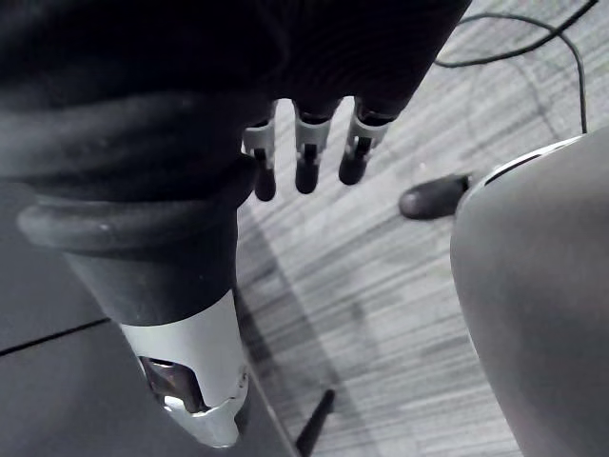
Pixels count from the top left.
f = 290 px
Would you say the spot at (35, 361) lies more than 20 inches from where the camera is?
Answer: no
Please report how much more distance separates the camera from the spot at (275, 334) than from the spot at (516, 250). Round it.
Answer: 23 inches
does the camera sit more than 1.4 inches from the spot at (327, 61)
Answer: yes
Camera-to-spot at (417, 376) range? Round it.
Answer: 23 inches
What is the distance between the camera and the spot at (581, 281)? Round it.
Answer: 4 inches
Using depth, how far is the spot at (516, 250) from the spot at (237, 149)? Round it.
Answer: 6 inches
